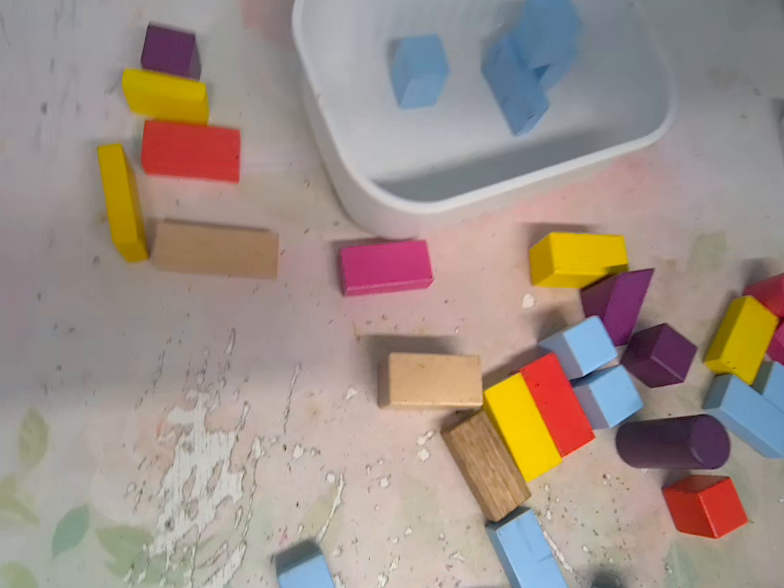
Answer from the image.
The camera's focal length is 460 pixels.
Prompt: Of right or left, which half of the picture contains the blue brick near (x=534, y=575)?
(1) right (2) left
Response: 1

Prompt: If this photo were rotated 180 degrees, which would then sit nearer the bottom edge, the blue brick near (x=534, y=575) or the tan block near (x=423, y=382)?
(1) the tan block (2) the blue brick
Response: 1

